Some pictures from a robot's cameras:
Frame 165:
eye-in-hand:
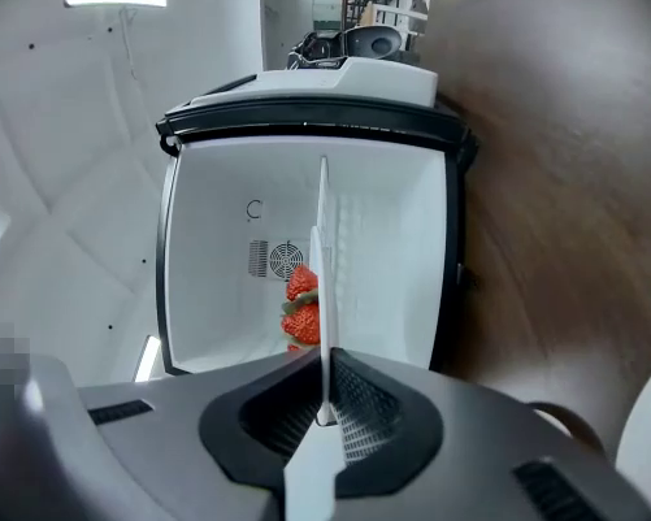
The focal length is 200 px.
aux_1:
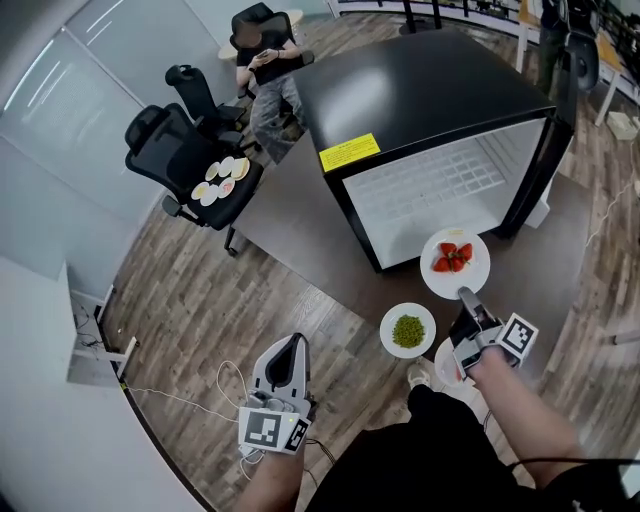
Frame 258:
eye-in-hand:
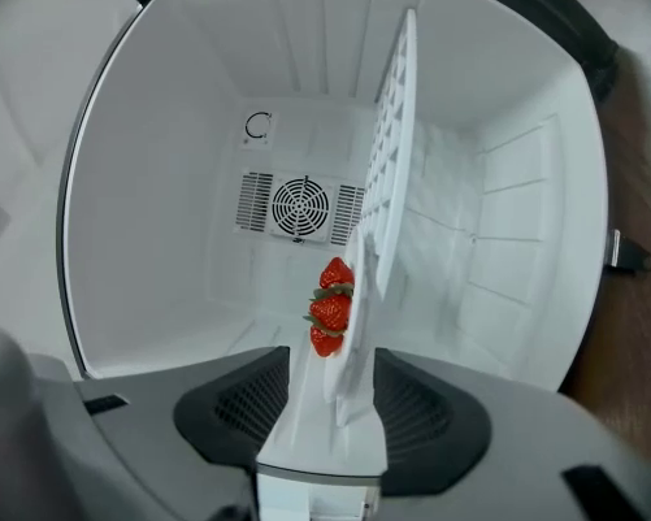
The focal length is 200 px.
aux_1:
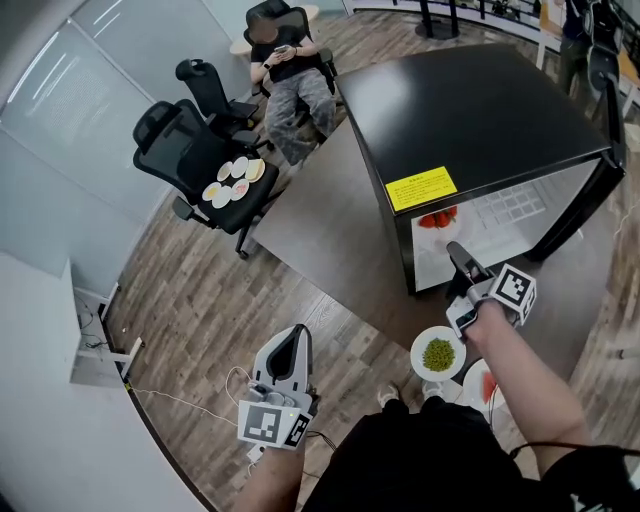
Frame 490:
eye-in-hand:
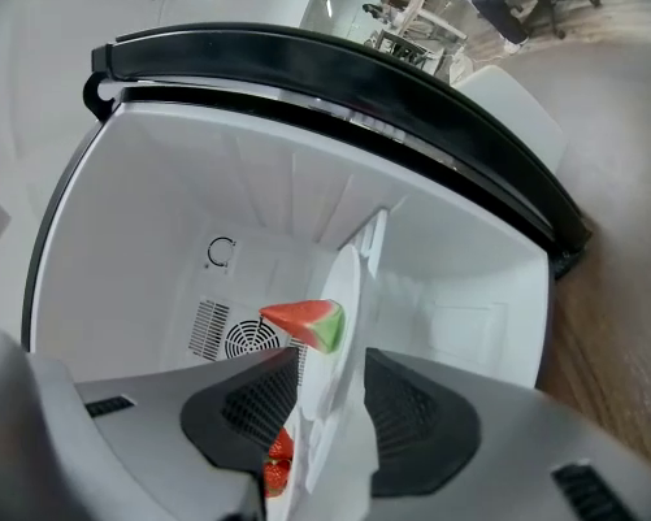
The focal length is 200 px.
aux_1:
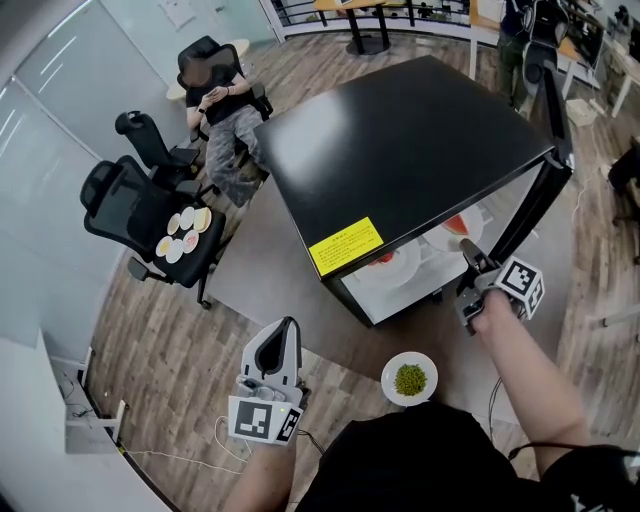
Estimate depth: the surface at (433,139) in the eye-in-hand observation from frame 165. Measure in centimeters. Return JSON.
{"estimate_cm": 23.3}
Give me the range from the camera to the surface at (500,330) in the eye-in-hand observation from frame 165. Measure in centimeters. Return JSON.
{"estimate_cm": 17.7}
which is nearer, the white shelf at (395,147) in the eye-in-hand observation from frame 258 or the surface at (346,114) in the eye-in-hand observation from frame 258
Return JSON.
{"estimate": "white shelf at (395,147) in the eye-in-hand observation from frame 258"}
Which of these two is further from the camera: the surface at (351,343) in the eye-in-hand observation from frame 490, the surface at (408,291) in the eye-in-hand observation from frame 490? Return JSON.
{"estimate": "surface at (408,291) in the eye-in-hand observation from frame 490"}
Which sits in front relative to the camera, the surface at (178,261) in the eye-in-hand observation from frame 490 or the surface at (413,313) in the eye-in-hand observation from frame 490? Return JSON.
{"estimate": "surface at (178,261) in the eye-in-hand observation from frame 490"}
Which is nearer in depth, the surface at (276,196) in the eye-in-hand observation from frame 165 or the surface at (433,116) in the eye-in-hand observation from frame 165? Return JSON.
{"estimate": "surface at (433,116) in the eye-in-hand observation from frame 165"}
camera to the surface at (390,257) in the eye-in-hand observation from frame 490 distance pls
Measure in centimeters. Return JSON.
{"estimate_cm": 26.2}
